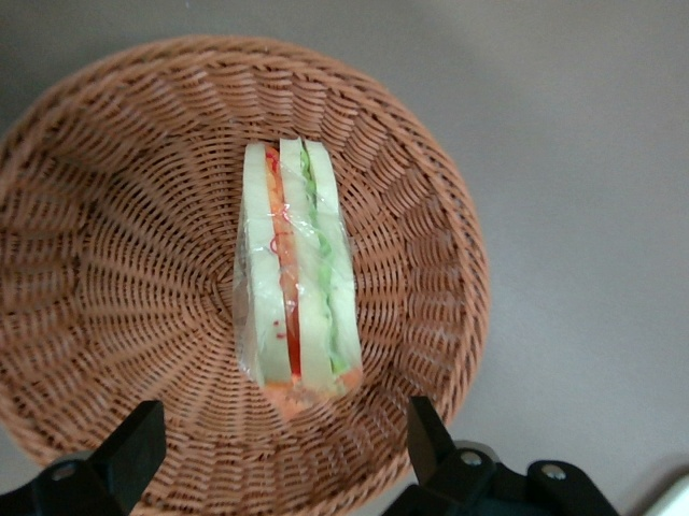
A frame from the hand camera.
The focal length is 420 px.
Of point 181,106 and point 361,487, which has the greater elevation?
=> Point 361,487
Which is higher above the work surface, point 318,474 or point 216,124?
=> Point 318,474
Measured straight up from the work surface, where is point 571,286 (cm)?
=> Approx. 0.0 centimeters
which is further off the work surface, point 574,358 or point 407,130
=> Point 407,130
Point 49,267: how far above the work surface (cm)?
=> Approx. 2.5 centimeters
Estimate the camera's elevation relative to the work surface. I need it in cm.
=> Approx. 28.8 centimeters
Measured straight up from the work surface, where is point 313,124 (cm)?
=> Approx. 2.8 centimeters
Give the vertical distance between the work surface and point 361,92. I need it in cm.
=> Approx. 5.7 centimeters
